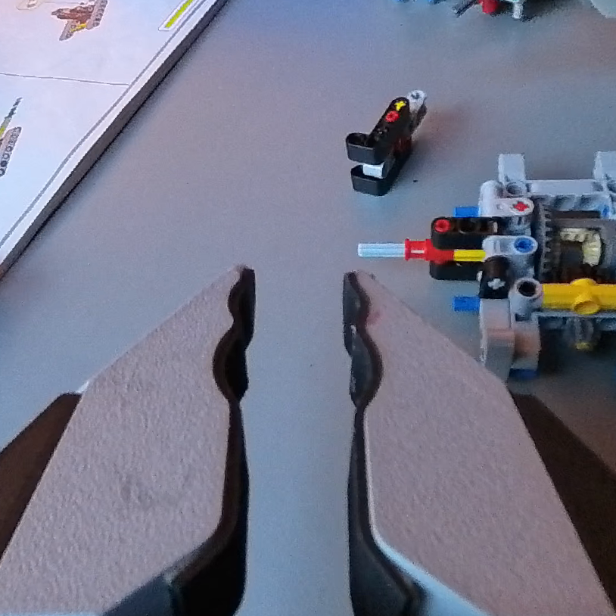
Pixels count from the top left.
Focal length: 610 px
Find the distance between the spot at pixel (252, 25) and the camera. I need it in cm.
It's about 34.4 cm away.
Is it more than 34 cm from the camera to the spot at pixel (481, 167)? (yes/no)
No.
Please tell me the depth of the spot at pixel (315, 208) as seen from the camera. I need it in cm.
The camera is 24.9 cm from the spot at pixel (315, 208).
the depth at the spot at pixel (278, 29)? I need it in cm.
It's about 33.6 cm away.
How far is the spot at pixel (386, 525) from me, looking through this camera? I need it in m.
About 0.073 m from the camera.
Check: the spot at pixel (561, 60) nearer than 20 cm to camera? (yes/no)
No.
